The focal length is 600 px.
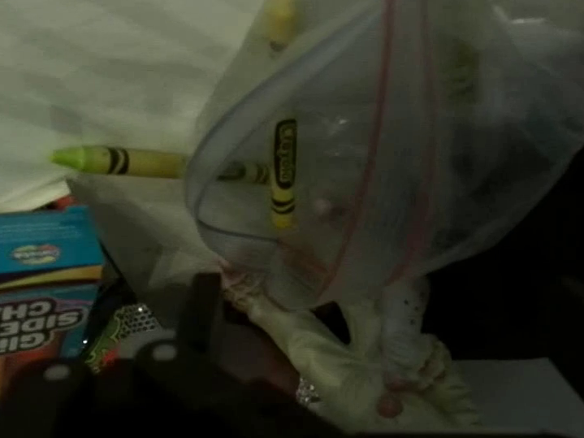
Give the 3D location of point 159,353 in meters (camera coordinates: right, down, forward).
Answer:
(-0.025, 0.026, 0.112)

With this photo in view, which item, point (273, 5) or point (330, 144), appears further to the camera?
point (330, 144)

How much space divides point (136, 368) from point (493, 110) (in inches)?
5.65

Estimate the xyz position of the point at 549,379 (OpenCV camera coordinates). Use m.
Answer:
(0.192, 0.121, 0.452)

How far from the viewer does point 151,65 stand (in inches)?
6.73

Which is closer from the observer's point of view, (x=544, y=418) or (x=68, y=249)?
(x=68, y=249)

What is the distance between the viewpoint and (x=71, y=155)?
0.177 meters

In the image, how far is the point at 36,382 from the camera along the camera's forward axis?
0.101 metres

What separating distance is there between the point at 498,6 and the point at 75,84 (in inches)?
5.45

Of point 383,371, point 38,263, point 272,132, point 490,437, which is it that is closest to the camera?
point 490,437

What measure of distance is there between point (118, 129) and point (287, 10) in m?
0.062

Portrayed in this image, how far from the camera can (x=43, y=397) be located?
0.097 m

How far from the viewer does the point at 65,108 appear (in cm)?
16.7

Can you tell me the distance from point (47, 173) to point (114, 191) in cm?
2.6

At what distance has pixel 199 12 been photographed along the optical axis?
166mm

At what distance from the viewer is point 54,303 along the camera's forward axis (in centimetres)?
18.0

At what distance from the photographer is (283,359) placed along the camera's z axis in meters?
0.275

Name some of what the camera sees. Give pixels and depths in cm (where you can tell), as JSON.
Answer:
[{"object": "clear plastic bag", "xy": [402, 122]}, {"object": "loose yellowish crayon", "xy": [135, 161], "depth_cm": 18.9}]
